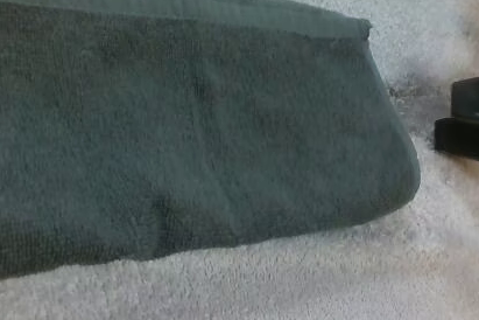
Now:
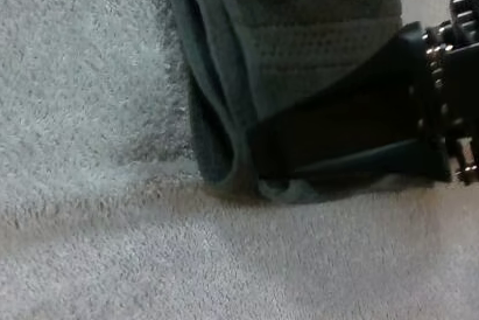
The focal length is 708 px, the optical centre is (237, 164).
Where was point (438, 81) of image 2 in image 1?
moved
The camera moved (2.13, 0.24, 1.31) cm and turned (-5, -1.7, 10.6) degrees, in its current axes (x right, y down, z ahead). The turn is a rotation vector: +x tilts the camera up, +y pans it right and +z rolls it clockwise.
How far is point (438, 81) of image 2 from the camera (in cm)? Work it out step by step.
Match in image 1: it moved, so can't triangulate
Depth by eye ≈ 24.9 cm
